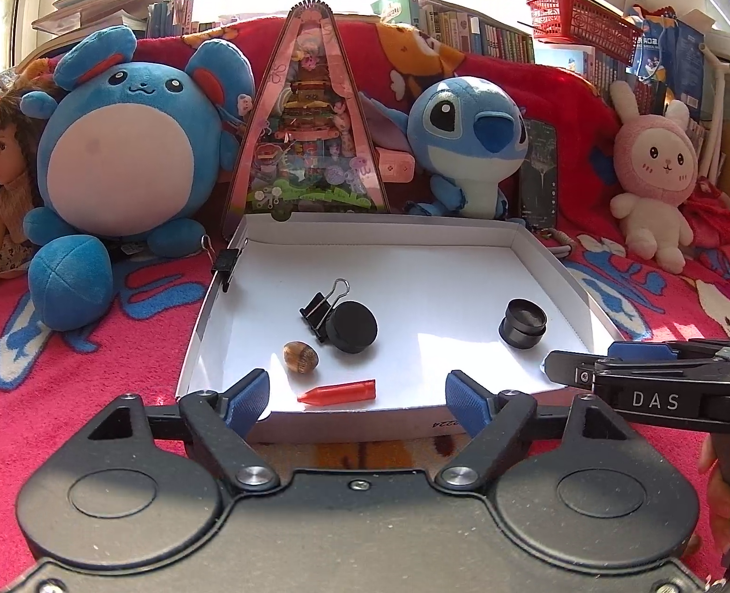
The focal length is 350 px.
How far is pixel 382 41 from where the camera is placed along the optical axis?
0.350 metres

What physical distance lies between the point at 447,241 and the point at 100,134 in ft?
1.176

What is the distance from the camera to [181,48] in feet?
0.862

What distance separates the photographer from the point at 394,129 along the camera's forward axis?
1.183 ft

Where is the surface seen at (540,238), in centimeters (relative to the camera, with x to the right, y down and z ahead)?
(23.6, -7.8, 42.6)

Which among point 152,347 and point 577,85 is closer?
point 152,347

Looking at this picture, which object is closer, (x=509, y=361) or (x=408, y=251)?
(x=509, y=361)

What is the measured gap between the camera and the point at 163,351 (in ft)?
0.692

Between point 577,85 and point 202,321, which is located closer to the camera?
point 202,321

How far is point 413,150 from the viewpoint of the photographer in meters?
0.356

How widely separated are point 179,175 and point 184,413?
0.262 meters

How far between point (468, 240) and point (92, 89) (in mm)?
417

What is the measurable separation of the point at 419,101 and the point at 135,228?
319 millimetres

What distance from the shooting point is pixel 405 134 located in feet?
1.174

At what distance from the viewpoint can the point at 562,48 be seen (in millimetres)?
414

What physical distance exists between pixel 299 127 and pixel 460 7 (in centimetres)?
34.1

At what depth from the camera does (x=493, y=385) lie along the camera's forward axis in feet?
0.722

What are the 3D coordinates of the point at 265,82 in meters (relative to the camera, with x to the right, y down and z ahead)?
(-0.087, -0.190, 0.260)

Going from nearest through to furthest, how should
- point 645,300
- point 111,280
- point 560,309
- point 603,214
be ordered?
point 111,280 < point 560,309 < point 645,300 < point 603,214

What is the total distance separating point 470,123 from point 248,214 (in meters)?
0.239

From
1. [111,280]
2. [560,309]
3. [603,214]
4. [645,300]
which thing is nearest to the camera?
[111,280]

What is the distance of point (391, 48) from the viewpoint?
352mm

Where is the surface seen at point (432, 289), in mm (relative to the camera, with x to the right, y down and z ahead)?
(58, -6, 301)
